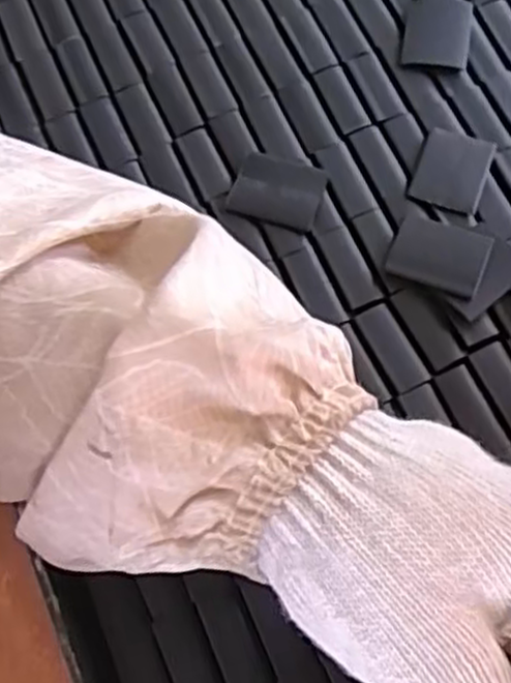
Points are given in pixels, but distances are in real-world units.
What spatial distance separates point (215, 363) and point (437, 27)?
0.20 m

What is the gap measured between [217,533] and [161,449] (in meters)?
0.03

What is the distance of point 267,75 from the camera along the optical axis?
1.052ft

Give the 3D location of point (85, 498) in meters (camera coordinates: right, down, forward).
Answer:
(-0.041, 0.038, 0.196)

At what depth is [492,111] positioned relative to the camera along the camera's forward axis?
1.012 feet

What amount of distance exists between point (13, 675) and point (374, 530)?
0.16m

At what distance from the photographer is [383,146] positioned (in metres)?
0.31

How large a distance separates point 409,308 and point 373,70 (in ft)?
0.34

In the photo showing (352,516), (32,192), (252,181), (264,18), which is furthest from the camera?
(264,18)

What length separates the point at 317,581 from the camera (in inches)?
7.09

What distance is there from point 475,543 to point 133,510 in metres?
0.08

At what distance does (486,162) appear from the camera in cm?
29.7

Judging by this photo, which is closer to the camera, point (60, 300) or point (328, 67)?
point (60, 300)

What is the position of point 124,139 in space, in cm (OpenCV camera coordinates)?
(-5.2, -8.2, 32.4)

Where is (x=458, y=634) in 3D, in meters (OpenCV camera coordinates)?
(0.044, 0.064, 0.171)

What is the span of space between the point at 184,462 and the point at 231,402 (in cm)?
1.8

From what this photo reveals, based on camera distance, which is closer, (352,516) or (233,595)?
(352,516)

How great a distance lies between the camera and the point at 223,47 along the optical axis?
330 mm

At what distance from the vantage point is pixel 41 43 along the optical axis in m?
0.34

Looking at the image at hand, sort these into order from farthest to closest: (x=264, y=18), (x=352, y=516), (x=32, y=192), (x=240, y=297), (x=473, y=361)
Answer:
(x=264, y=18), (x=473, y=361), (x=32, y=192), (x=240, y=297), (x=352, y=516)

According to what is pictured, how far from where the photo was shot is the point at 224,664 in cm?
25.4

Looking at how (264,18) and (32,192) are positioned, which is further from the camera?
(264,18)

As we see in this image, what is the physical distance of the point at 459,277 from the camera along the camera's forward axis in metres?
0.28
